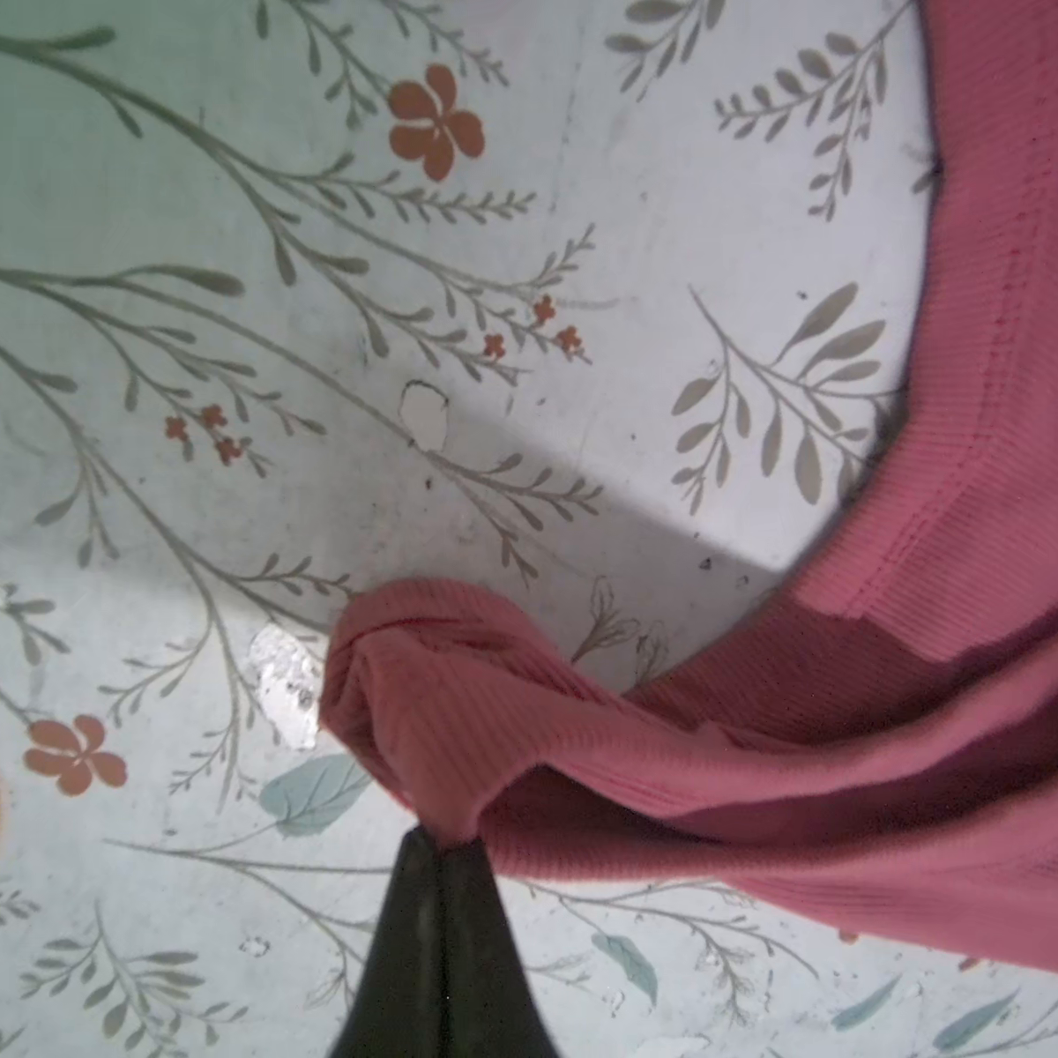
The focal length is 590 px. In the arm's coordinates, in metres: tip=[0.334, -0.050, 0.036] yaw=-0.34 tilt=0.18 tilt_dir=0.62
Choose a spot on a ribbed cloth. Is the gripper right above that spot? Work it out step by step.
Ribbed cloth: pixel (1004, 747)
Going straight down, the gripper lands at: (426, 727)
Error right in the picture ≈ 0.136 m
Error up in the picture ≈ -0.011 m
Picture right, in the arm's axes = (cos(yaw), sin(yaw)) = (cos(-0.34), sin(-0.34)) = (0.943, -0.333)
Picture up, in the arm's axes = (-sin(yaw), cos(yaw)) = (0.333, 0.943)
Move = error right * picture right + error up * picture up = 0.136 * (0.943, -0.333) + (-0.011) * (0.333, 0.943) = (0.125, -0.056) m
Goal = tip + move = (0.334, -0.050) + (0.125, -0.056) = (0.459, -0.106) m
Distance to move = sqrt(0.125^2 + (-0.056)^2) = 0.137 m
Lined up (within 0.02 m)? 0.137 >= 0.02, so no
